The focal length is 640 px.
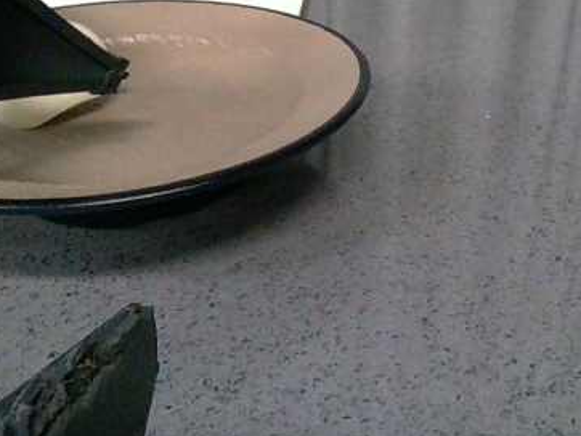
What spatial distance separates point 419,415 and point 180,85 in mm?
221

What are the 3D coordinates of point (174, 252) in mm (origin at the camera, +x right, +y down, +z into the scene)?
(-45, 13, 259)

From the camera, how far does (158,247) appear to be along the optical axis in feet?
0.857

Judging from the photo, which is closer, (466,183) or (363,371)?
(363,371)

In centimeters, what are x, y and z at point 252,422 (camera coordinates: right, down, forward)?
(-1.0, 5.9, 18.9)

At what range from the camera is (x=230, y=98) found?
325 mm

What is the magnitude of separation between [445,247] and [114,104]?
17.7 centimetres

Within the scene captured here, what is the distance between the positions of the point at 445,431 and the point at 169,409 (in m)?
0.080

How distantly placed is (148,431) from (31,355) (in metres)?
0.054

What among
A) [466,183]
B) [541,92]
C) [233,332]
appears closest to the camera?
[233,332]

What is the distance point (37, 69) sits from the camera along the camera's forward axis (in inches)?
11.02

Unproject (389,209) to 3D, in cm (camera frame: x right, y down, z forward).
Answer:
(4.4, -0.4, 27.9)

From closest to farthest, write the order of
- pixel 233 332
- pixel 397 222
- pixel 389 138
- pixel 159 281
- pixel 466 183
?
pixel 233 332 < pixel 159 281 < pixel 397 222 < pixel 466 183 < pixel 389 138

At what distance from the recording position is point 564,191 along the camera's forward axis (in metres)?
0.287

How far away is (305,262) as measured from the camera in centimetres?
25.0

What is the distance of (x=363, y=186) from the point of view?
296 mm

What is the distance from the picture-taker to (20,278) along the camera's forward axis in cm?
25.0

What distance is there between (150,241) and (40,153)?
66 millimetres

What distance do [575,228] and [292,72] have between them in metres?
0.155

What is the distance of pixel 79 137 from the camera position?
29.5cm

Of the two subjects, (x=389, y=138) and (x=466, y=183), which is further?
(x=389, y=138)

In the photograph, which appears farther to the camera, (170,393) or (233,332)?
(233,332)

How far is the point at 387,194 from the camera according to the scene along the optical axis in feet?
0.951
